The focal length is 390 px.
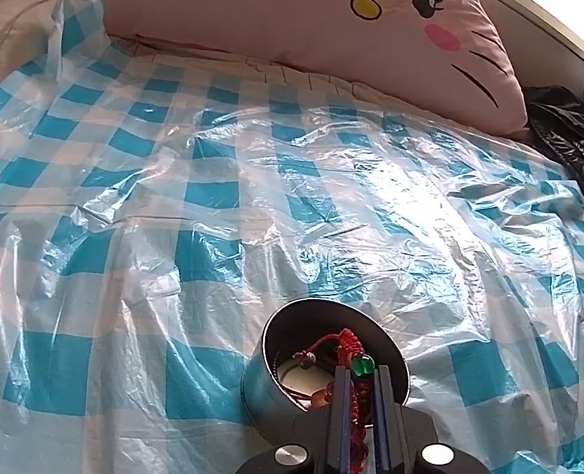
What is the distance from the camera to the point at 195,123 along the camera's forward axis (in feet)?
1.782

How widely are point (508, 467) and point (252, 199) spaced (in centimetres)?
34.2

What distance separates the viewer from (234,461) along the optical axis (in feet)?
0.632

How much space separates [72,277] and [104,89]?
405 millimetres

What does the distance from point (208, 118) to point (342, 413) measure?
54.4cm

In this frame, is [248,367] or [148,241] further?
[148,241]

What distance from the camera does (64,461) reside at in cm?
16.0

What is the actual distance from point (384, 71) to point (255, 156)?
0.467 m

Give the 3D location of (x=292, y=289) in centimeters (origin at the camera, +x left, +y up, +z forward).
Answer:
(0.0, -4.3, 31.6)

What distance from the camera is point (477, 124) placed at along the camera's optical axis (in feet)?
2.824

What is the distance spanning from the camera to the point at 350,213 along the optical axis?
1.435 ft

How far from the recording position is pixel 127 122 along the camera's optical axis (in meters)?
0.488

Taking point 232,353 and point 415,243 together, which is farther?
point 415,243

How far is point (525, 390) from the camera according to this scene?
26.8 centimetres

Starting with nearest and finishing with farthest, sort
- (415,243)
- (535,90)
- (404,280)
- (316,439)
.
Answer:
(316,439) → (404,280) → (415,243) → (535,90)

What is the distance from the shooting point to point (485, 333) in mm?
307

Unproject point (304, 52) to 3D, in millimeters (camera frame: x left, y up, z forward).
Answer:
(-15, 403, 787)

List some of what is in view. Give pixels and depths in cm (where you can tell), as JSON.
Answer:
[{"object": "green bead", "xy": [361, 365]}, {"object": "blue checked plastic sheet", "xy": [168, 223], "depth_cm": 32.9}, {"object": "round metal tin", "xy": [295, 375], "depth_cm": 25.5}]
